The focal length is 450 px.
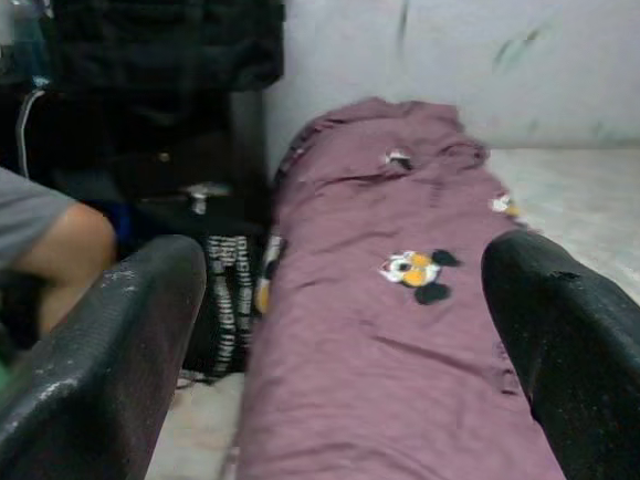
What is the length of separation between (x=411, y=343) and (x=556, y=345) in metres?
0.52

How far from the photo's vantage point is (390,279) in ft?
2.29

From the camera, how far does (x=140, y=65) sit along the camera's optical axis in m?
0.87

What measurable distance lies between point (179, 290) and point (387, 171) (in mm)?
948

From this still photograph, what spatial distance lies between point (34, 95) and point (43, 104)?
34mm

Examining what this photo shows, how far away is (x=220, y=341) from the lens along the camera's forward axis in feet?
3.44

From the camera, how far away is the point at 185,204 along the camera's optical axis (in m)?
1.04

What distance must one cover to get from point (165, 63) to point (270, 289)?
49.0 centimetres

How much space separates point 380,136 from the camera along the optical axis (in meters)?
1.13

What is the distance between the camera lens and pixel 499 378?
513 millimetres

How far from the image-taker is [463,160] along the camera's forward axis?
3.542 feet

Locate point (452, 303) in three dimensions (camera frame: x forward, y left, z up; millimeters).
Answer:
(638, -187, -90)

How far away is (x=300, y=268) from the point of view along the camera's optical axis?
2.443 ft

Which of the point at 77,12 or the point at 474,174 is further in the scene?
the point at 474,174

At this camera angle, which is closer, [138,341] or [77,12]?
[138,341]

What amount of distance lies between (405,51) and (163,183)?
0.73 m

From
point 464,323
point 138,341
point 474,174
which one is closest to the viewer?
point 138,341

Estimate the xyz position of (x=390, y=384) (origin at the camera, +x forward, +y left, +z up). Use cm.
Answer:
(51.3, -8.0, -16.4)

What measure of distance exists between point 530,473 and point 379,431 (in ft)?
0.46

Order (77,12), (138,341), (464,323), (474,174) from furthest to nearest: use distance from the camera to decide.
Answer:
(474,174) > (77,12) > (464,323) > (138,341)

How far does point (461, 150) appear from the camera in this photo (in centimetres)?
111.3

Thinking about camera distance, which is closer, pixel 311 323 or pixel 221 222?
pixel 311 323

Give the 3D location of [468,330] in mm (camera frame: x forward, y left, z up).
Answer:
(587, -192, -117)
